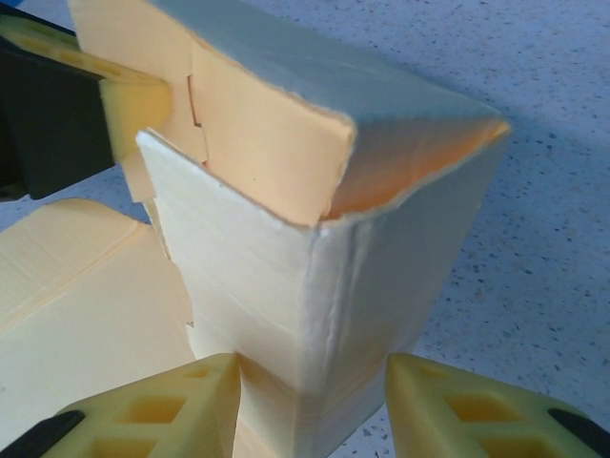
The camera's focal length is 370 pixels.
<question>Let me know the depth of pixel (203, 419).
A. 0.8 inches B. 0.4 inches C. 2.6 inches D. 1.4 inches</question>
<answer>C</answer>
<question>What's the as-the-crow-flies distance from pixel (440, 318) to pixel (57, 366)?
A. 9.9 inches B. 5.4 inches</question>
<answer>A</answer>
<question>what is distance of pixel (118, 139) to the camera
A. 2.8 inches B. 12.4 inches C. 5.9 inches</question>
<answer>C</answer>
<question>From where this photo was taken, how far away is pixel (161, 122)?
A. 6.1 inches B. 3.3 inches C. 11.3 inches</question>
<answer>A</answer>
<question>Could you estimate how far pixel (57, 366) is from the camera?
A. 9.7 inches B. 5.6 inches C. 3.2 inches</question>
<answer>A</answer>
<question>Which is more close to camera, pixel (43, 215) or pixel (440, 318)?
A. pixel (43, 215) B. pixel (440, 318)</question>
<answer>B</answer>
